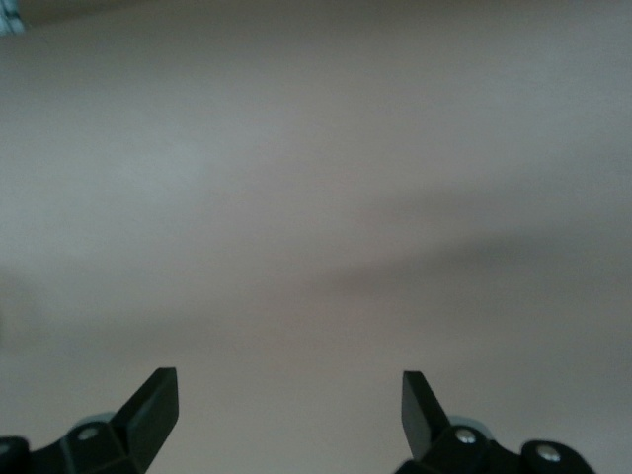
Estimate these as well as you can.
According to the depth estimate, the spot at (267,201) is 44 cm from the camera.
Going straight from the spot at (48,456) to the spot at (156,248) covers 38 cm.
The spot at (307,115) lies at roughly 43 cm from the camera.
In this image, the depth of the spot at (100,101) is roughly 43 cm.
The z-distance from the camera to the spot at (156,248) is 46 cm.
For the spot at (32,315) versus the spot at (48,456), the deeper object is the spot at (32,315).
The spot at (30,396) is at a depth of 50 cm.
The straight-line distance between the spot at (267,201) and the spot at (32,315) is 34 cm.
